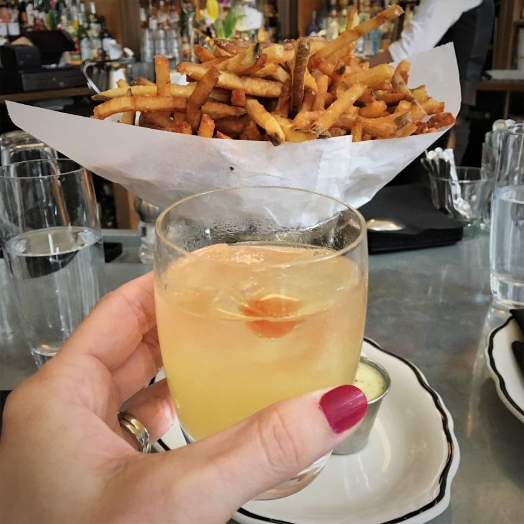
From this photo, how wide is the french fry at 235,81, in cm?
1.0
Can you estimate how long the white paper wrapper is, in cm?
28.2
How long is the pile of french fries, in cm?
23.8
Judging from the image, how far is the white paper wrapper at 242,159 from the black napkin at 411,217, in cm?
40.8
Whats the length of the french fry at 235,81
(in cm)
7.1
